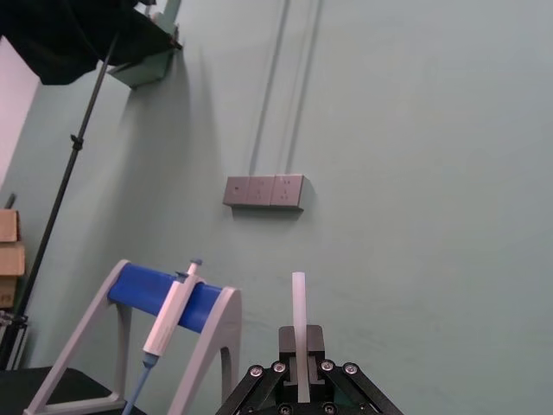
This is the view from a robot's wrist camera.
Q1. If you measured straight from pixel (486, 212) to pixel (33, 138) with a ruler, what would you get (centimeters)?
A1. About 258.0 cm

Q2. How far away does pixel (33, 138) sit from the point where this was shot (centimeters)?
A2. About 220.0 cm

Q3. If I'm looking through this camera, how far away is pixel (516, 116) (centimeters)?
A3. About 69.3 cm

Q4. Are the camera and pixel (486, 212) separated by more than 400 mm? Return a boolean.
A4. True

